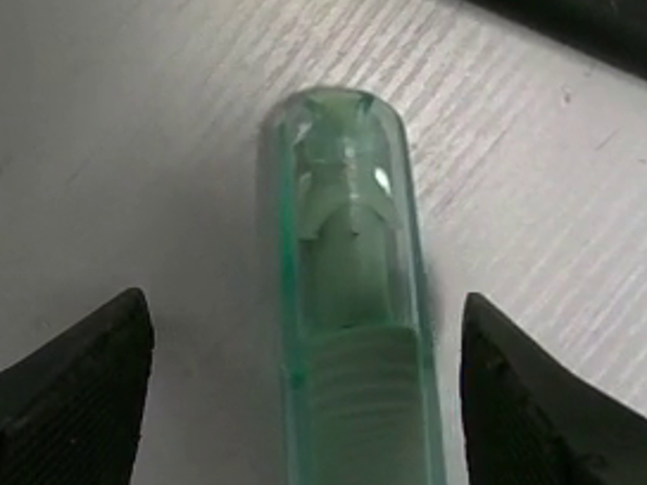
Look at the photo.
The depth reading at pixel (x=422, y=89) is 15.3 centimetres.
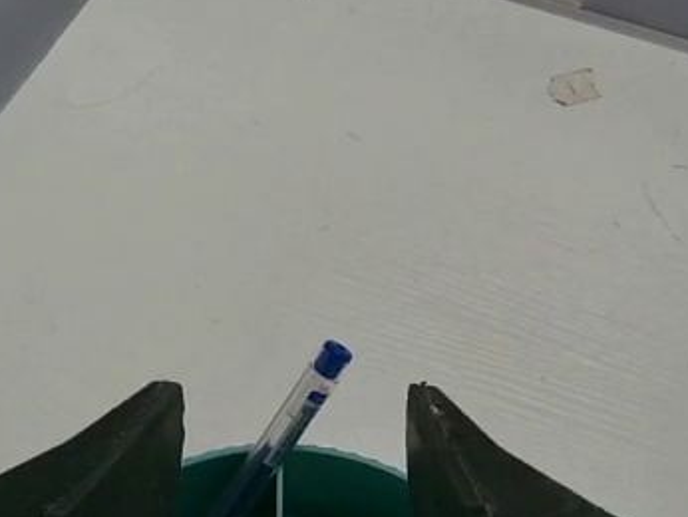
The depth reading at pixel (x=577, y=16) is 45.9 centimetres.
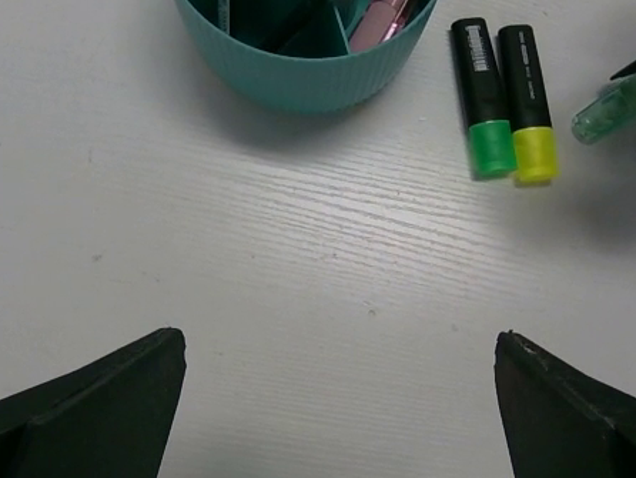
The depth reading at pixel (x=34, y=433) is 8.5 centimetres.
